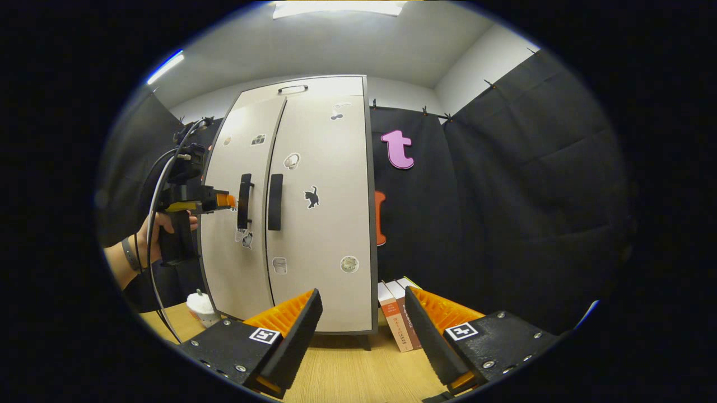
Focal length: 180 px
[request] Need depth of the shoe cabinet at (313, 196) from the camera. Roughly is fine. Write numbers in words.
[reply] four hundred fifty-two millimetres
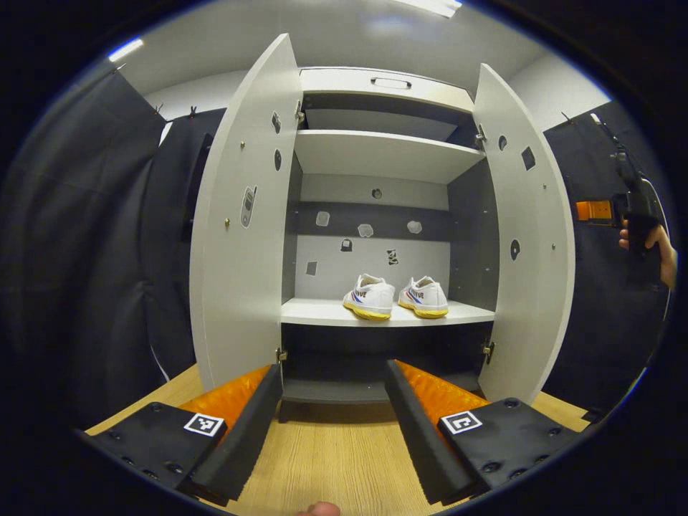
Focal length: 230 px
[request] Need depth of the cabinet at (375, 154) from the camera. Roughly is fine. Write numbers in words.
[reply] five hundred thirty-nine millimetres
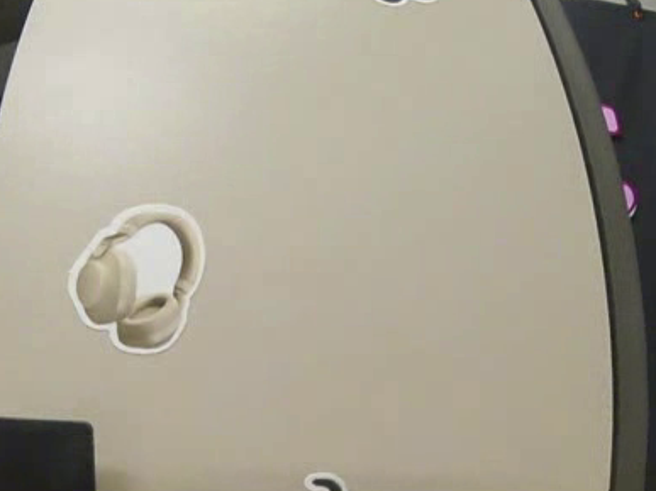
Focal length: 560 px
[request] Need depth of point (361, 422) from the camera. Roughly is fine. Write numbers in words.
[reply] one hundred ninety-eight millimetres
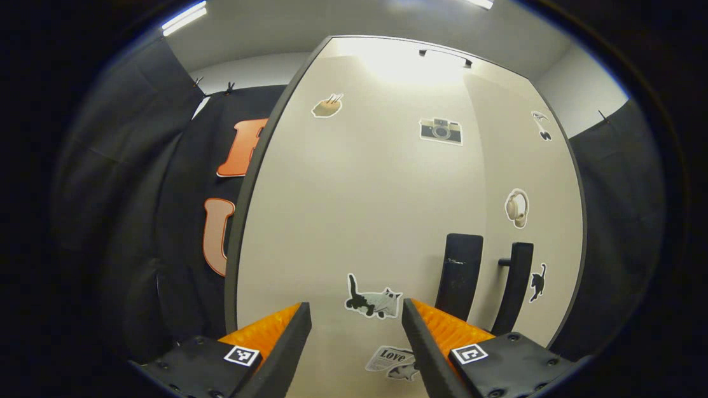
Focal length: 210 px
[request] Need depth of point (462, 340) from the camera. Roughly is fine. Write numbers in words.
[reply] sixty-nine millimetres
